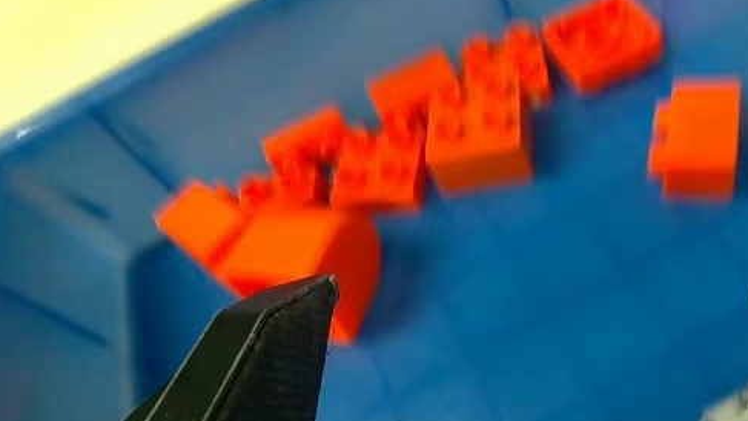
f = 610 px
<question>For a grab at the centre of this view, which way would the grab be too far relative to the orange plate brick at <607, 37>, left or right?
A: right B: left</question>
<answer>B</answer>
<question>Pushing it away from the image centre, which direction does the orange plate brick at <607, 37> go: left or right?
A: right B: left</question>
<answer>A</answer>
